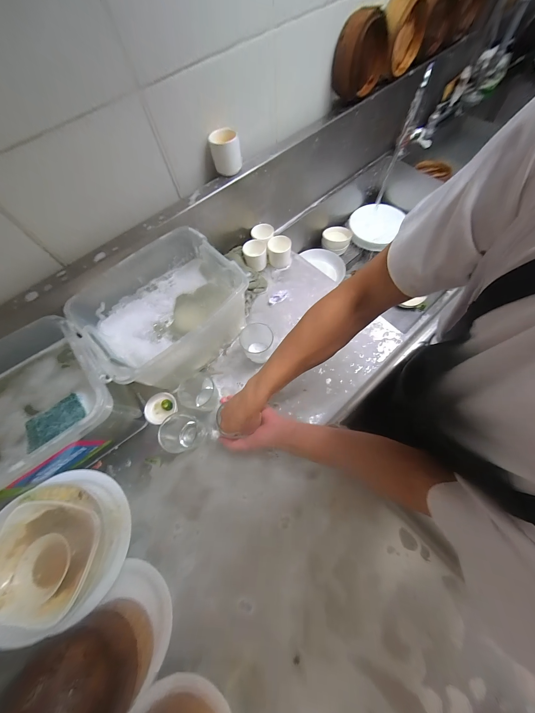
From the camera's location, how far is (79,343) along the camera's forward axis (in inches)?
17.43

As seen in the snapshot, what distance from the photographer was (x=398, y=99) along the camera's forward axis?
0.741 meters

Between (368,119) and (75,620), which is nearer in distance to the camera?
(75,620)

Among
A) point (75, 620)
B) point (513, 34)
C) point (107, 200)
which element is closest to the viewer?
point (75, 620)

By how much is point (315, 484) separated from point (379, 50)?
3.931 feet

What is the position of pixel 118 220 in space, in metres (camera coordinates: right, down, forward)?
(-0.486, -0.445, 0.774)

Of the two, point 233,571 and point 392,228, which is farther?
point 392,228

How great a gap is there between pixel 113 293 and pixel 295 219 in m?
0.634

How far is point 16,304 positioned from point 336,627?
33.16 inches

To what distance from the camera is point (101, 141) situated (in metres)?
0.560

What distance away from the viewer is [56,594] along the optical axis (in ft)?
1.209

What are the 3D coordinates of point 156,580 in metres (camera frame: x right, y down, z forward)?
(-0.208, 0.418, 0.442)

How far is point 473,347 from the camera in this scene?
22.6cm

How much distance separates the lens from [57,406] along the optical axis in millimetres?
439

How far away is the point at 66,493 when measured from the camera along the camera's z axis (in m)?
0.430

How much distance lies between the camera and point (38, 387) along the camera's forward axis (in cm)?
46.9

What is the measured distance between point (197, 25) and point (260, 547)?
112.8 cm

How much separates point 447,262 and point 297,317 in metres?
0.459

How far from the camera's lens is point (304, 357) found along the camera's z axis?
1.196 feet

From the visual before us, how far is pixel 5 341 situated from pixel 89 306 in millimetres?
156

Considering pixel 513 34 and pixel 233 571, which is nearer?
pixel 233 571

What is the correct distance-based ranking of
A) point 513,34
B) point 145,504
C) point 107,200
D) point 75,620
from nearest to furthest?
1. point 75,620
2. point 145,504
3. point 107,200
4. point 513,34

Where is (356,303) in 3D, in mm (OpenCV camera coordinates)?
(122, -73, 324)
